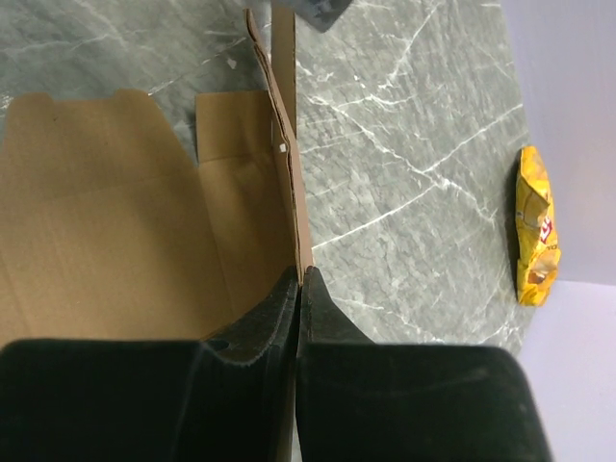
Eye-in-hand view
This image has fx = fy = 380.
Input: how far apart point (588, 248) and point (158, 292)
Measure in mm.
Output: 742 millimetres
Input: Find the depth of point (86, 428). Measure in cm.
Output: About 2.9 centimetres from the camera.
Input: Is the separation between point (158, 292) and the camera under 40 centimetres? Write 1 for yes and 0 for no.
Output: 1
